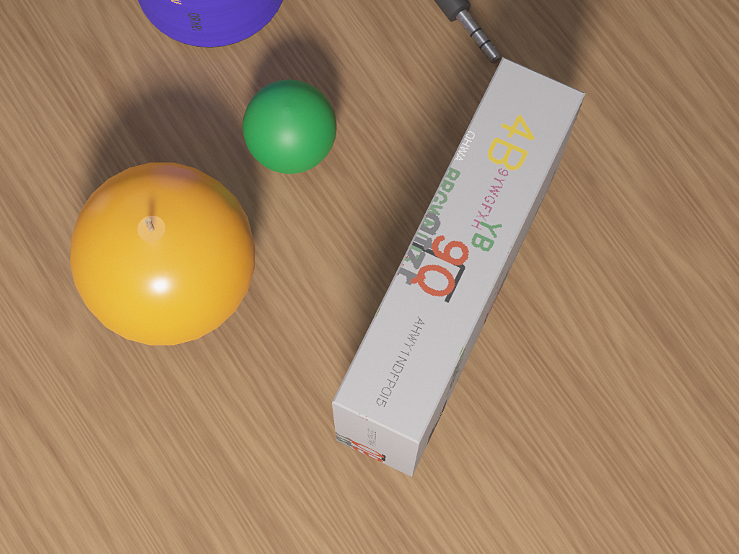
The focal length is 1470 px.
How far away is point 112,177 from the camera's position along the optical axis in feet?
2.06

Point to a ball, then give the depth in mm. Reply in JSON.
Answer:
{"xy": [289, 126], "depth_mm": 650}

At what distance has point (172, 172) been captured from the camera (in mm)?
621

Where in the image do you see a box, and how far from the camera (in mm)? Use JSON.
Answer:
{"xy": [455, 267], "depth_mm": 579}

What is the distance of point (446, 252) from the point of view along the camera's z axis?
581 mm

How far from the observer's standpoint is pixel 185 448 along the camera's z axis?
65.3 centimetres

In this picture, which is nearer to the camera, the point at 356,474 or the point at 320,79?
the point at 356,474

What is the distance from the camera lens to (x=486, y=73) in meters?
0.70

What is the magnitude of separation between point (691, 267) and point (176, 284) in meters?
0.24

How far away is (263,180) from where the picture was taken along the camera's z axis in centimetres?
68.7

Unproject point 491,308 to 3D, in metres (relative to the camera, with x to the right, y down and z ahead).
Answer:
(0.054, 0.014, 0.659)

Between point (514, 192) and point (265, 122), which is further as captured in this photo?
point (265, 122)

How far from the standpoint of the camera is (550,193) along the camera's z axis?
0.69 m

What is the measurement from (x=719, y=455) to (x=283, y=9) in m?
0.29

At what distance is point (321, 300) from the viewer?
0.67 meters

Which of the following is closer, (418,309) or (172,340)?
(418,309)

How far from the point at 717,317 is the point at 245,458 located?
223 millimetres

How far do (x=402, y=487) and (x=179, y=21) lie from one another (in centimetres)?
23.5

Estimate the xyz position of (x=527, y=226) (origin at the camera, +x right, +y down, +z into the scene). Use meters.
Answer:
(0.068, -0.022, 0.639)
